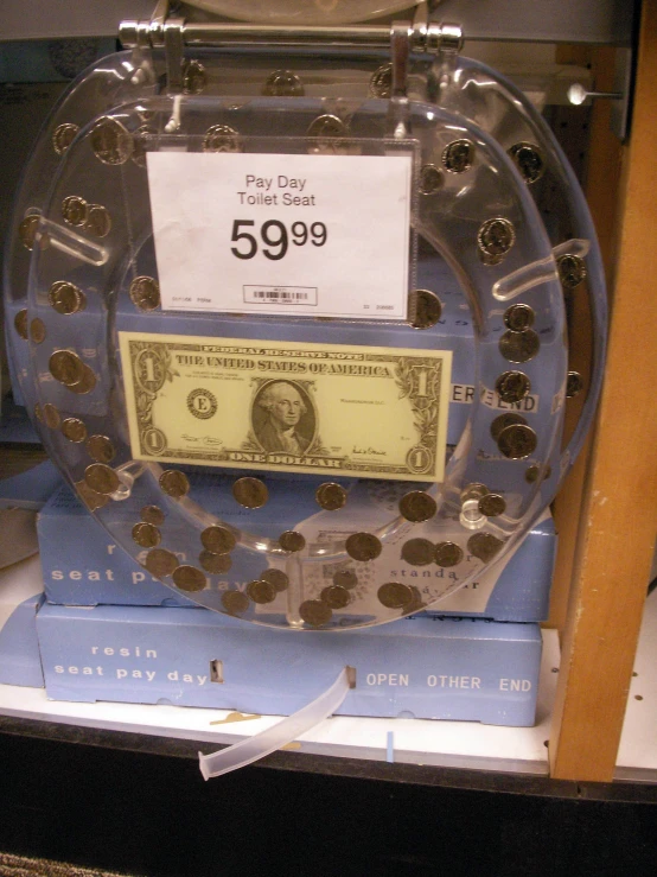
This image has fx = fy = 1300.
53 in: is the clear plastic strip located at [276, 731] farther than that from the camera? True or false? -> false
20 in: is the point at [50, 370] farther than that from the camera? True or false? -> true
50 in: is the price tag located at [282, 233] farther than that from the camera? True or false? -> false
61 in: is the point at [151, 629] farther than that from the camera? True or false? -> false
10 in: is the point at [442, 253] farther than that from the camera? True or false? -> true
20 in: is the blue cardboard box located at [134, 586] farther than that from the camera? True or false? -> true
